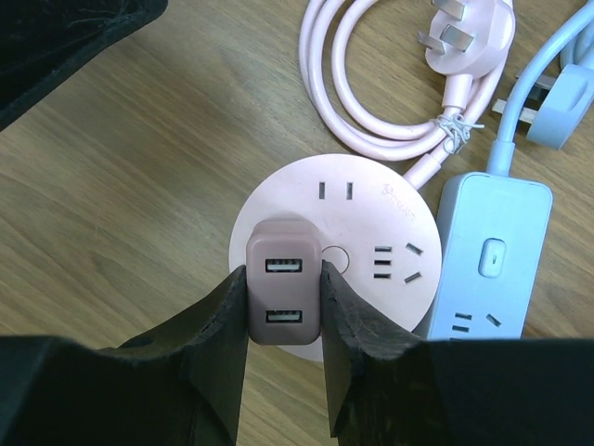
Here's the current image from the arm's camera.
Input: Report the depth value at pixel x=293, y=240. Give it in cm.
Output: Pixel x=293, y=240 is at a depth of 12.6 cm.
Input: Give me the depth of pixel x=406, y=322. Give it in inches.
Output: Pixel x=406, y=322 lies at roughly 6.8 in from the camera.
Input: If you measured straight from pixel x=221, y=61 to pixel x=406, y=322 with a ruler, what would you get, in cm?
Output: distance from pixel x=221, y=61 to pixel x=406, y=322 is roughly 16.3 cm
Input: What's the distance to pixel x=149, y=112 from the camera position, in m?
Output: The z-distance from the camera to pixel x=149, y=112 is 0.198 m.
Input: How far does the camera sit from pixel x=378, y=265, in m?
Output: In camera coordinates, pixel x=378, y=265 has a depth of 0.171 m.
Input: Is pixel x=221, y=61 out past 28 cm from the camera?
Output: no
